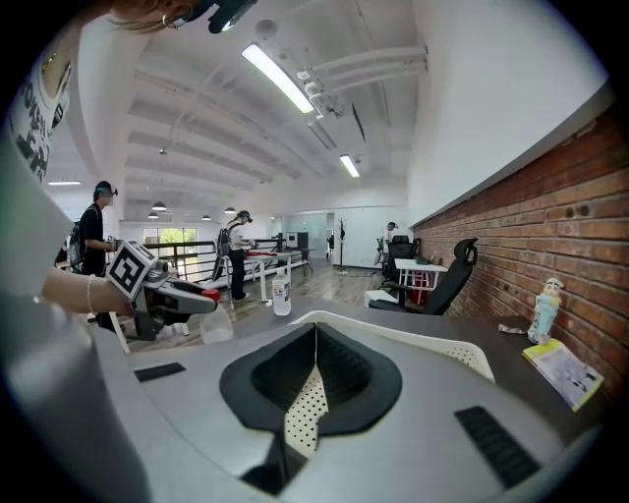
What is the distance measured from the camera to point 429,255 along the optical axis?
2.146 m

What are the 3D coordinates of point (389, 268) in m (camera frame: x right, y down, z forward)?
(1.428, 0.357, 2.720)

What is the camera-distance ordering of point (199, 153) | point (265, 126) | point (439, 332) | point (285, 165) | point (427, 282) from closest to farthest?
point (439, 332) → point (427, 282) → point (265, 126) → point (199, 153) → point (285, 165)

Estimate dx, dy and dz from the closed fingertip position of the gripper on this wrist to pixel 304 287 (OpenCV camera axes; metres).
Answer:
(-0.274, 0.774, 3.143)

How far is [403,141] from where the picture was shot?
2.455 metres

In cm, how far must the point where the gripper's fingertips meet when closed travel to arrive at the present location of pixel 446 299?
98.9

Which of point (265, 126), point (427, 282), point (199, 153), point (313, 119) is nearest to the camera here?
point (427, 282)

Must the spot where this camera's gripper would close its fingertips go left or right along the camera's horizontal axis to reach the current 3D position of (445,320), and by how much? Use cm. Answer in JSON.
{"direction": "right", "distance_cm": 54.0}

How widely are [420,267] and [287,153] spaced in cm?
435.6

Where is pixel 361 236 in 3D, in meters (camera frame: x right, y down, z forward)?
(1.497, -0.479, 4.859)

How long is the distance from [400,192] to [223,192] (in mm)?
6616

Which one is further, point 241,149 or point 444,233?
point 241,149

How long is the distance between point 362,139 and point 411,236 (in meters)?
3.253

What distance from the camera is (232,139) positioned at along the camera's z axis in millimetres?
2926

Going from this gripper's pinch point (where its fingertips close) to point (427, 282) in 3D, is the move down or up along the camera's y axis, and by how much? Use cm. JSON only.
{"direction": "down", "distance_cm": 32.3}

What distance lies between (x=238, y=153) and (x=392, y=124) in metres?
4.081

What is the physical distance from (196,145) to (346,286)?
17.632ft

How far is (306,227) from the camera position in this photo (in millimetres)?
5654

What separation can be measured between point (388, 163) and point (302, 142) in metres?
2.390

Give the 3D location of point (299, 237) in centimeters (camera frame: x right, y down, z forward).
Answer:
(-51.0, -38.6, 428.2)

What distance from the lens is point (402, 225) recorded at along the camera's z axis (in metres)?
4.233

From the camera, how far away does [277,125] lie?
251.4 cm

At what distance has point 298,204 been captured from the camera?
5.795 m

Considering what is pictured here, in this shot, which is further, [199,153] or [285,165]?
[285,165]

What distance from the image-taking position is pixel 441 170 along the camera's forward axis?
1148 millimetres

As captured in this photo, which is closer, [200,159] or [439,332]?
[439,332]

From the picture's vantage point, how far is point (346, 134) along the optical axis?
2.043 metres
